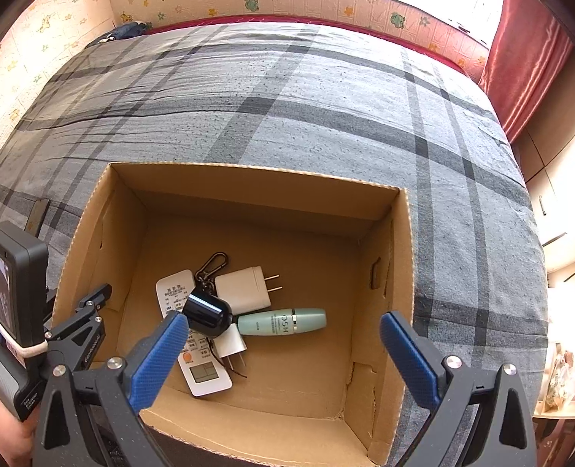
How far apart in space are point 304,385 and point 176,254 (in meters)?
0.213

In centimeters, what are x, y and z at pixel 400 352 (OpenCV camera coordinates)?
(4.9, 5.1, 8.4)

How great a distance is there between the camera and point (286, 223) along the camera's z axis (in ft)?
0.829

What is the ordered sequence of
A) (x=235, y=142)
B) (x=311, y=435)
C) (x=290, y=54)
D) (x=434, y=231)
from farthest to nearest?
(x=290, y=54) → (x=235, y=142) → (x=434, y=231) → (x=311, y=435)

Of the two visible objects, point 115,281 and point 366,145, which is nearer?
point 115,281

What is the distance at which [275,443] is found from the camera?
127mm

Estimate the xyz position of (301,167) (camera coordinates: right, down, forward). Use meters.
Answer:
(0.020, -0.093, 0.319)

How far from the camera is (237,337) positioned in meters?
0.207

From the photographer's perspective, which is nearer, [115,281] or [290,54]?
[115,281]

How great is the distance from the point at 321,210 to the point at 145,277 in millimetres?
226

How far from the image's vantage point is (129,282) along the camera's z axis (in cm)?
24.6

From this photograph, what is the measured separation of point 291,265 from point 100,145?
472 millimetres

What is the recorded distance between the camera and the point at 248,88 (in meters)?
0.407

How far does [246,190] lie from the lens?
7.98 inches

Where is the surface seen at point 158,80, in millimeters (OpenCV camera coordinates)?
(-341, -413, 454)

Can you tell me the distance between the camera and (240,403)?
19.8 centimetres

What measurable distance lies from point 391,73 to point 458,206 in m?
0.406

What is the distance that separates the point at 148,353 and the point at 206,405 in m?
0.175

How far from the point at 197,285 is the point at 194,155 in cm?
20.8

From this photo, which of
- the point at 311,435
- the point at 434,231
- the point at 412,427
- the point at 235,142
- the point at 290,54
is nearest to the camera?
the point at 311,435

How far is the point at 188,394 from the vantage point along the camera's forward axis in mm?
196

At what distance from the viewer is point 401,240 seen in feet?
0.547

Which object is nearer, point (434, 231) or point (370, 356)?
point (370, 356)
